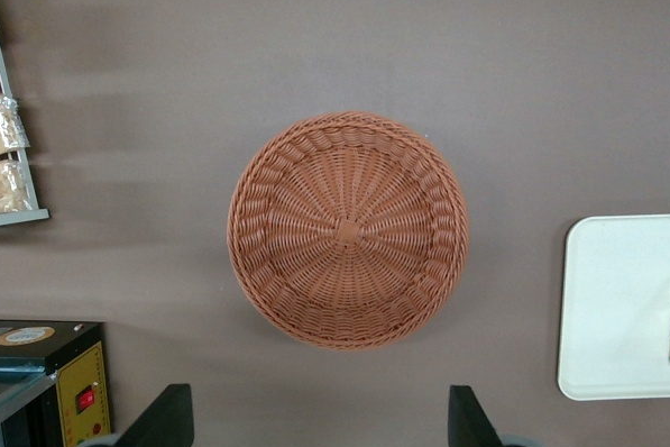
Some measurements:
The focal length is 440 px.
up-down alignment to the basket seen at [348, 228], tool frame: 1.4 centimetres up
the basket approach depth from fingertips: 41.7 centimetres
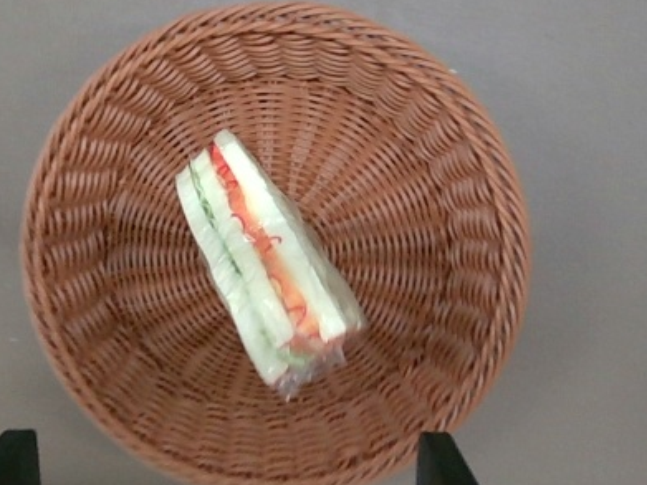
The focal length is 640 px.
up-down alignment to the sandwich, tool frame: 1.1 centimetres up
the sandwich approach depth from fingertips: 16.5 centimetres
